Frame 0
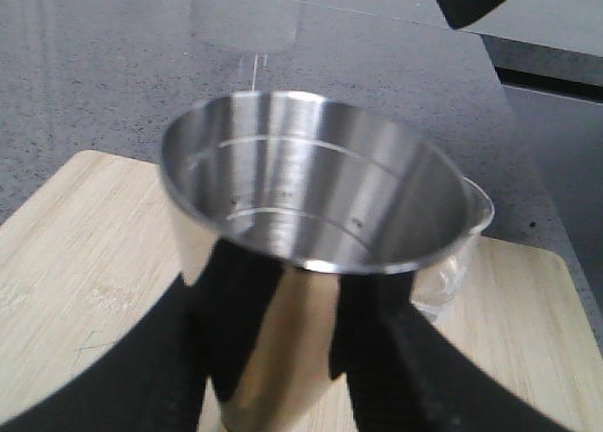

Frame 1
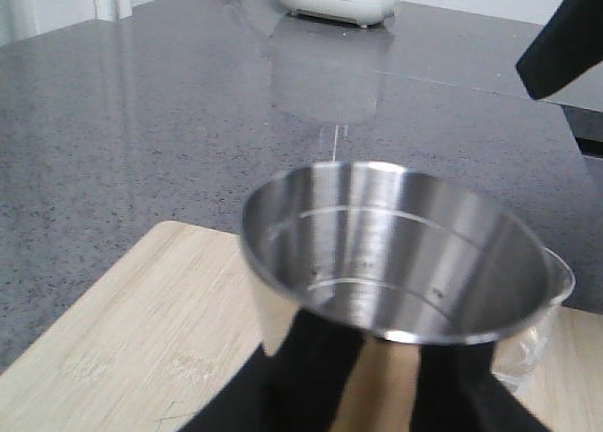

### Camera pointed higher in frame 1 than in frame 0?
yes

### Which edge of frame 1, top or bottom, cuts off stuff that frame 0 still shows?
bottom

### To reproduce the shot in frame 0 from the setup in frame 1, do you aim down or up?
down

